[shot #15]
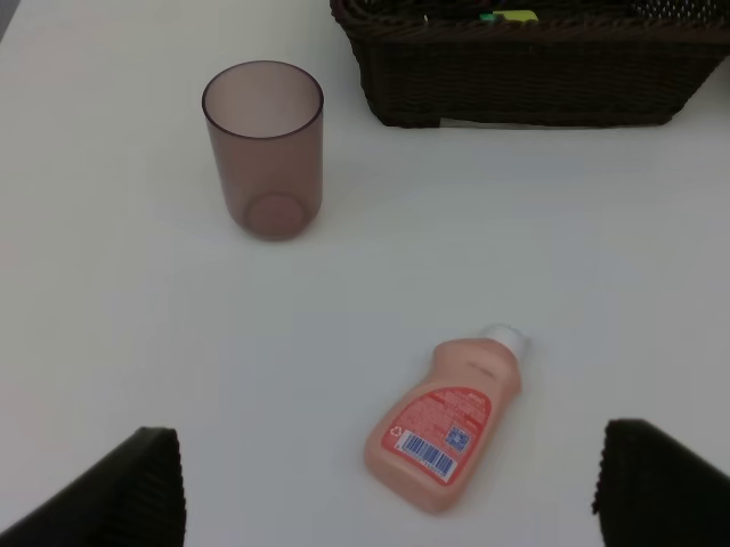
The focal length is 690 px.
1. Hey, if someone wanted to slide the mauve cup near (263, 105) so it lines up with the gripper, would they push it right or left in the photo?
right
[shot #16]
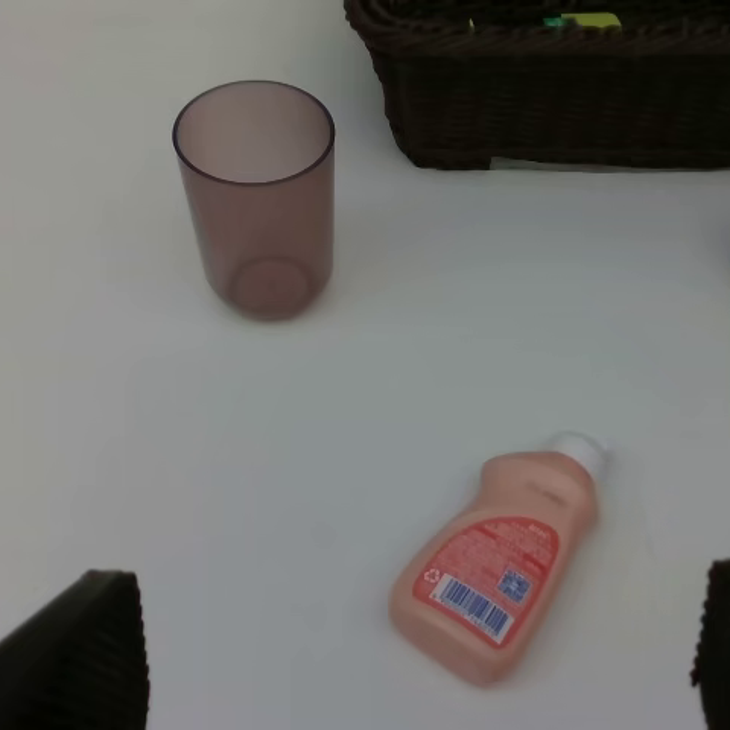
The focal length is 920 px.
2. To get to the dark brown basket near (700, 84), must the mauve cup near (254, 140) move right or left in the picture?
right
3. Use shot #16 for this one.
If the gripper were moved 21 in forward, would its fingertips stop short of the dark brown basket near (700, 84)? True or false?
false
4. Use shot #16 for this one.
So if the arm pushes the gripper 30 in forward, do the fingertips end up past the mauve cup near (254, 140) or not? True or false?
true
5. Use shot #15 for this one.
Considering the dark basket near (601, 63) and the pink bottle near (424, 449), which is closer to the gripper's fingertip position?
pink bottle
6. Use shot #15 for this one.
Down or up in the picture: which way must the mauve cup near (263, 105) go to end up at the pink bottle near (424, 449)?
down
